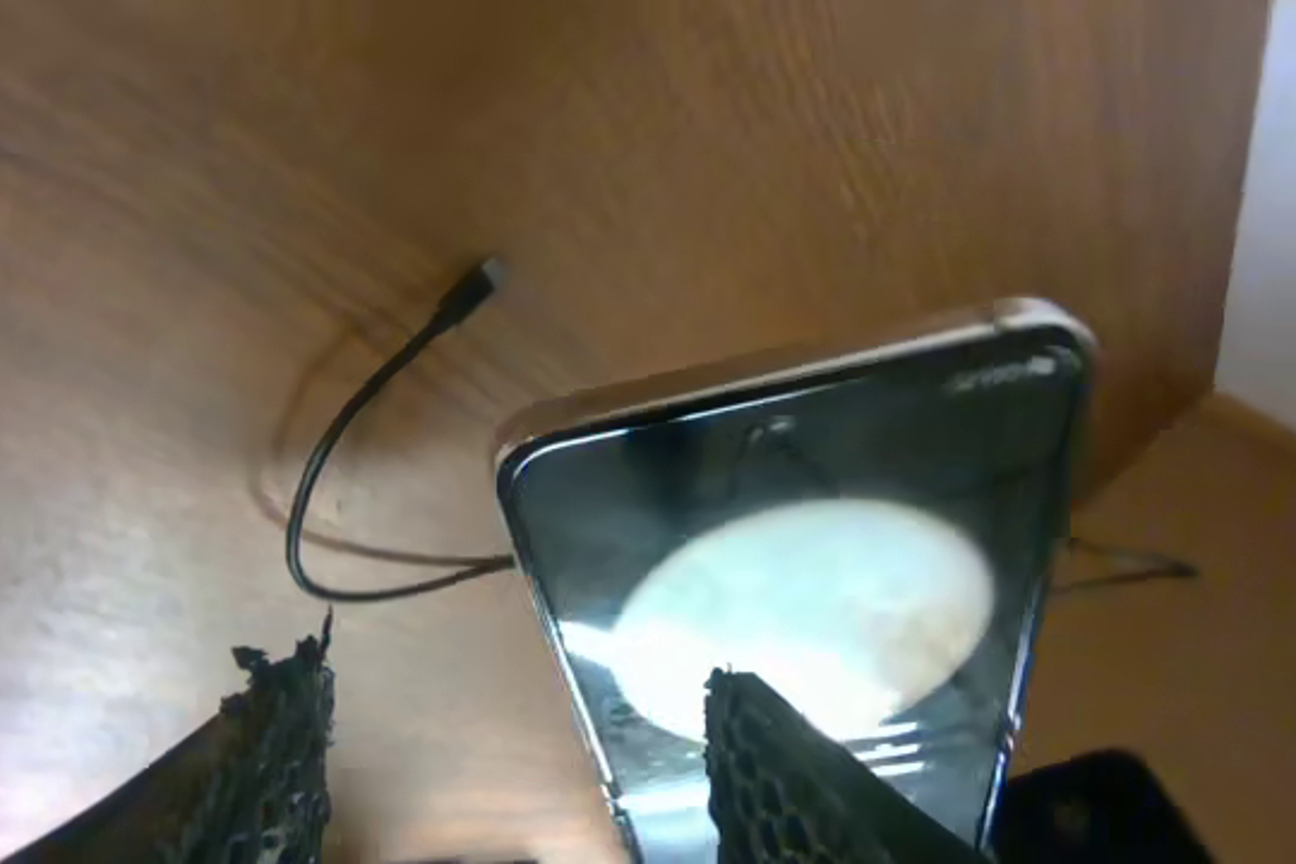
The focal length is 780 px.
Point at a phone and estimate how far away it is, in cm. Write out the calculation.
Location: (786, 507)
Edge pixels: (561, 665), (1049, 561)
Span in the image = sqrt((1049 - 561)^2 + (665 - 561)^2) = 499 px
Real span: about 6.9 cm
Depth = focal length * real span / span in the image = 780 * 6.9 / 499 = 10.8 cm
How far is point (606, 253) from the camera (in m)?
0.293
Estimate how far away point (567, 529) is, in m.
0.100
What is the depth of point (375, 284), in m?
0.254
